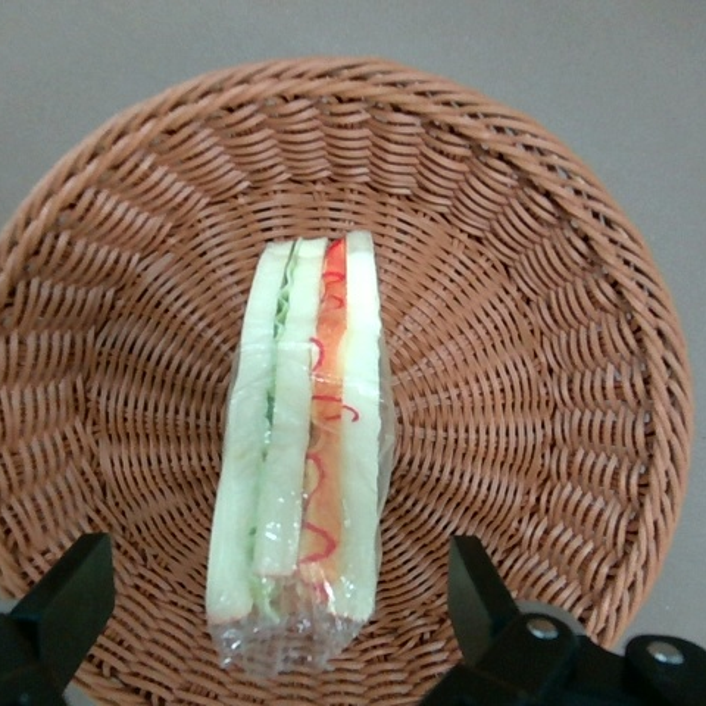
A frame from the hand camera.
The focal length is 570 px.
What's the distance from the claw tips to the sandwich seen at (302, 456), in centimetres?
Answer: 2.6 cm
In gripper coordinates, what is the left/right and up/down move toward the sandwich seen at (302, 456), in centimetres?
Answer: 0.4 cm right, 2.0 cm up
